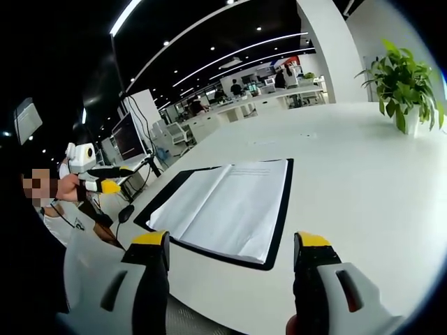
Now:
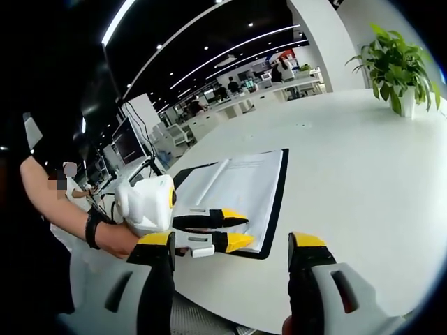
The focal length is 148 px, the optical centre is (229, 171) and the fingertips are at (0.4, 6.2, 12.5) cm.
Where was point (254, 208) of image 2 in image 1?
[258, 217]
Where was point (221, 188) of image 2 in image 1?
[224, 194]
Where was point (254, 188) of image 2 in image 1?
[258, 196]
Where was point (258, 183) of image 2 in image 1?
[262, 192]
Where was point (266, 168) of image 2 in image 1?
[271, 177]
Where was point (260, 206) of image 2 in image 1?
[265, 216]
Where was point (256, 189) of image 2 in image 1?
[260, 198]
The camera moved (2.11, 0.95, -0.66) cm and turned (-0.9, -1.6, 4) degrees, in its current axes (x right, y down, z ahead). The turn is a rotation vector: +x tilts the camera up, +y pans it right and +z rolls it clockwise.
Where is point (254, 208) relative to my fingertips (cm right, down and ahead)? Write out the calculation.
Same point in image 1: (258, 217)
Lens distortion: too large to triangulate
Depth by eye ≈ 26.6 cm
Right of the camera ≈ 4.6 cm
Down from the camera ≈ 6.9 cm
From the fingertips = (right, down, depth) - fingertips = (4.6, 6.9, 26.6) - (0.4, 6.2, 12.5) = (4.2, 0.7, 14.1) cm
Between the fingers? no
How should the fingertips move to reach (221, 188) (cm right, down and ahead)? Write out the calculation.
Same point in image 1: (224, 194)
Lens distortion: small
Without the rotation = (224, 194) rotated by (0.9, 1.6, -4) degrees = (230, 192)
Shift in x = 230 - 221 = 9 px, too small to triangulate
Depth by eye ≈ 36.8 cm
Right of the camera ≈ -1.9 cm
Down from the camera ≈ 4.4 cm
From the fingertips = (right, down, depth) - fingertips = (-1.9, 4.4, 36.8) - (0.4, 6.2, 12.5) = (-2.3, -1.8, 24.3) cm
Between the fingers? no
